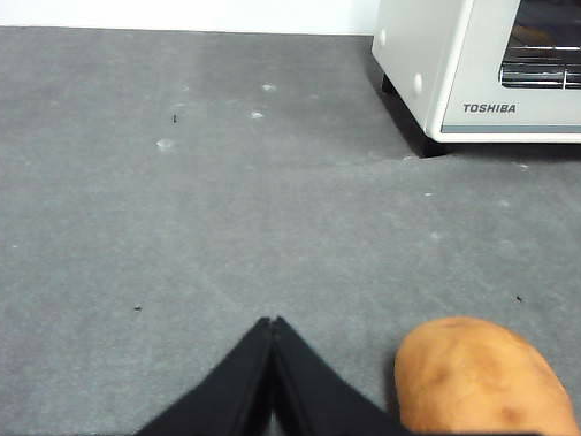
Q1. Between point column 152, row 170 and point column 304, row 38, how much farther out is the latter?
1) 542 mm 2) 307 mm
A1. 2)

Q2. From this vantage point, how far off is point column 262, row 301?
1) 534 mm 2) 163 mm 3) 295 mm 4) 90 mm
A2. 3)

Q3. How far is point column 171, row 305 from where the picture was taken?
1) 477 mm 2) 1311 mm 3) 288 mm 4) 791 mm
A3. 3)

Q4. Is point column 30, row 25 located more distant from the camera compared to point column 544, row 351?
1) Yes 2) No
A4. 1)

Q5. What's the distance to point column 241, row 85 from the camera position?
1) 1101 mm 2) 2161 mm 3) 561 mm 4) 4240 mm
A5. 3)

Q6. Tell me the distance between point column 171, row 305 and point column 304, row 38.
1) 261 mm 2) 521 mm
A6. 2)

